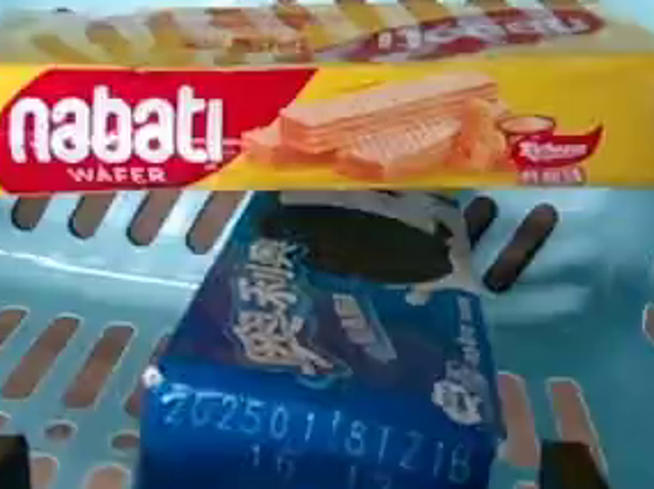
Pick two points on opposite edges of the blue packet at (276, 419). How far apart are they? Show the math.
Physical size ≈ 5.9 cm
Edges: (142, 400), (494, 450)
Size in pixels = sqrt((494 - 142)^2 + (450 - 400)^2) = 356 px
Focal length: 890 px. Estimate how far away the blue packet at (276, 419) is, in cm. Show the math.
Distance from the camera = focal length * physical size / size in pixels = 890 * 5.9 / 356 = 14.8 cm
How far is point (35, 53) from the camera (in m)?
0.232
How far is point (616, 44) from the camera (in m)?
0.218
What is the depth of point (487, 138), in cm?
21.1
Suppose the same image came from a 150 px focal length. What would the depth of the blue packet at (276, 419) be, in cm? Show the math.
Distance from the camera = focal length * physical size / size in pixels = 150 * 5.9 / 356 = 2.5 cm
